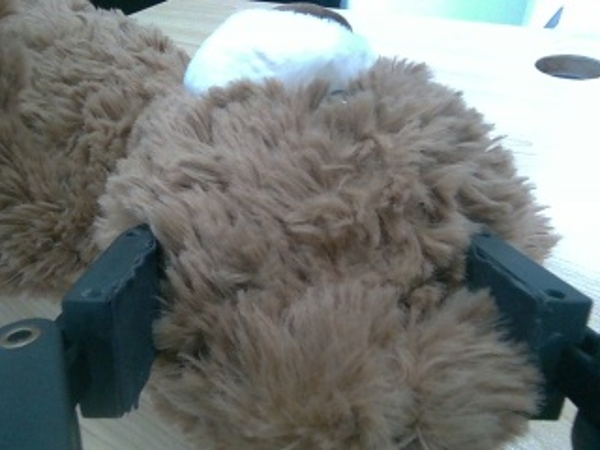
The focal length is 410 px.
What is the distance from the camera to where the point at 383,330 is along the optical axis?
0.248ft

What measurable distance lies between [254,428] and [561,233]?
19.3cm

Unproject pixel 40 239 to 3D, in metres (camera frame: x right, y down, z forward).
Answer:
(-0.078, 0.004, 0.116)

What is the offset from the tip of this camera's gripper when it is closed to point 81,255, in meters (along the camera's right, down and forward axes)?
(-0.069, 0.003, 0.011)

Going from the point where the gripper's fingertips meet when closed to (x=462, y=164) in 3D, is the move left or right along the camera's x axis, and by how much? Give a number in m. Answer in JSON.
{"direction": "right", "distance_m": 0.032}

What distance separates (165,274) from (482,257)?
0.202 ft

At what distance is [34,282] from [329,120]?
0.366 feet

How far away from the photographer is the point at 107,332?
0.063 metres

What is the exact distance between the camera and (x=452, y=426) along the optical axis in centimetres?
7.3

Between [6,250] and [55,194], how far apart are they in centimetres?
2.2

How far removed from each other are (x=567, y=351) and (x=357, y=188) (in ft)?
0.147

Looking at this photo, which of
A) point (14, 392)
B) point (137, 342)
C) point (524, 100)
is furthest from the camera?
point (524, 100)

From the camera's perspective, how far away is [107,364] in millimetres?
64

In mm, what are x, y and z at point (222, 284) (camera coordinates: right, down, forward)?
(-15, 11, 77)

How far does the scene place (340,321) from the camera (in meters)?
0.074

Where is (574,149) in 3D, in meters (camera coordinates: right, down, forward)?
(0.167, -0.046, 0.261)

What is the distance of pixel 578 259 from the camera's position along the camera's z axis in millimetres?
196

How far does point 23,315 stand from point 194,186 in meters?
0.163

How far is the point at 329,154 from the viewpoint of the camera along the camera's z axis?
0.080 meters

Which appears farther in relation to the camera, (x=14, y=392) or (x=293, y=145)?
(x=293, y=145)

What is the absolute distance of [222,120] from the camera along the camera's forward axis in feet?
0.281

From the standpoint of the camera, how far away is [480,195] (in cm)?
8.4

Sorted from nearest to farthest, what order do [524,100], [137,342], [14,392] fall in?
[14,392], [137,342], [524,100]

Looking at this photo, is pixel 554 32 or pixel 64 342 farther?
pixel 554 32

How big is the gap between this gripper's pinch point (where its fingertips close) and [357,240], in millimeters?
38

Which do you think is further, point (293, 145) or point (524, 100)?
point (524, 100)

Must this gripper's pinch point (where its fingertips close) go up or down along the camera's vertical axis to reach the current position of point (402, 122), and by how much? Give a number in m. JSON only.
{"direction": "up", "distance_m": 0.027}
